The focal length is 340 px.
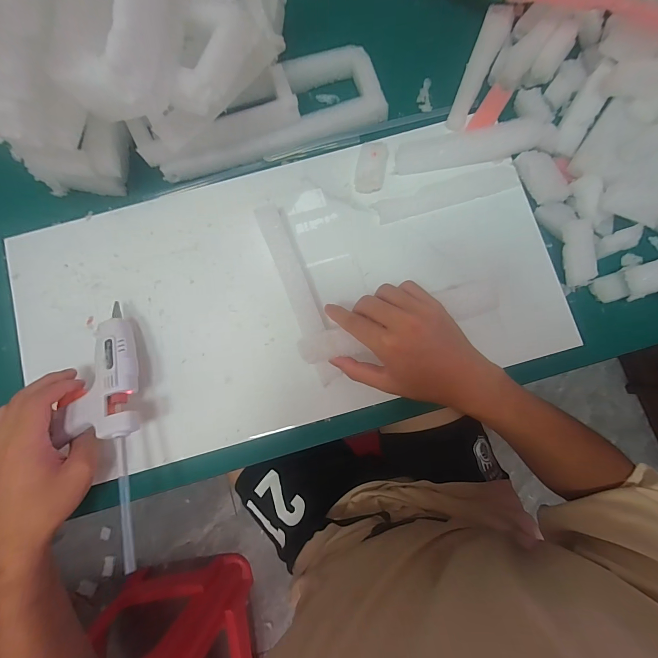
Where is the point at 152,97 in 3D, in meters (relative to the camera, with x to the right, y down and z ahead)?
(-0.139, -0.182, 0.285)

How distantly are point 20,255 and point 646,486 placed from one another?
698 mm

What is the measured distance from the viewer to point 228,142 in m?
0.408

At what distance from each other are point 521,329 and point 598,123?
0.256 metres

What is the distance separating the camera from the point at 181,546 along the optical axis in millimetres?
1065

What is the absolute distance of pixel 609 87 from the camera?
1.225 feet

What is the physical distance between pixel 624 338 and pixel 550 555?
24.4 centimetres

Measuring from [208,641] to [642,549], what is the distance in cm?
94.6

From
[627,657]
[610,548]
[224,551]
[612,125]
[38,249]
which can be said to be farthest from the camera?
[224,551]

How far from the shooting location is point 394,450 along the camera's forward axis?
541mm

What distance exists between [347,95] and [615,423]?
1.226m

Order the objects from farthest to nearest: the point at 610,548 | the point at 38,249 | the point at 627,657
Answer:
the point at 38,249 > the point at 610,548 > the point at 627,657

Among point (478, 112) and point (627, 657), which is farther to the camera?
point (478, 112)

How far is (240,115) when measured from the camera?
0.395 m

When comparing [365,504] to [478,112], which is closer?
[478,112]

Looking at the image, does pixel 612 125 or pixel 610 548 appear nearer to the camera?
pixel 610 548

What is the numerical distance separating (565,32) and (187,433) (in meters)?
0.616

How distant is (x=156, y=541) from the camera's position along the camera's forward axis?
1.076 meters

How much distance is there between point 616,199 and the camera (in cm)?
35.1

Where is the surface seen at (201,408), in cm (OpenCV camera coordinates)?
(-13.6, 8.6, 36.9)

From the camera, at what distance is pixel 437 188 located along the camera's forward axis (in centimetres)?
39.8

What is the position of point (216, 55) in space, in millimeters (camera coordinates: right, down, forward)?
(-91, -225, 296)

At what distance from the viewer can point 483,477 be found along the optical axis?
44.6 centimetres
